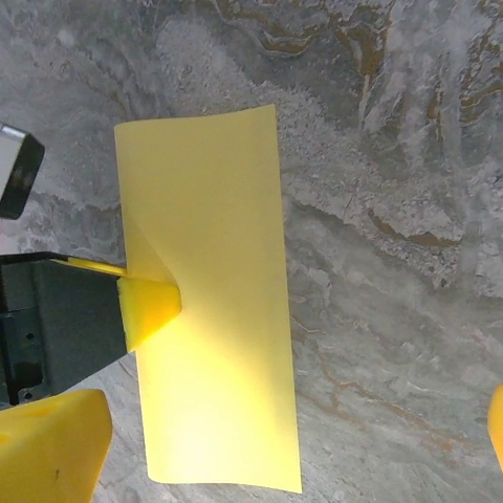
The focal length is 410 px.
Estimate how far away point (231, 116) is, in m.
0.223
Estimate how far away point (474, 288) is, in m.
0.150
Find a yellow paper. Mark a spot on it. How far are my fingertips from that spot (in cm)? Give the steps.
Where the fingertips would meet: pixel (300, 406), depth ~ 9.3 cm
Yellow paper: pixel (200, 178), depth ~ 23.4 cm
Forward = object depth - fingertip depth = 23.4 - 9.3 = 14.1 cm
Right of the fingertips ~ -5.6 cm
Down from the fingertips ~ -7.7 cm
Total distance = sqrt(forward**2 + right**2 + down**2) = sqrt(14.1**2 + (-5.6)**2 + (-7.7)**2) = 17.0 cm
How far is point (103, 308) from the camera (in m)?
0.183
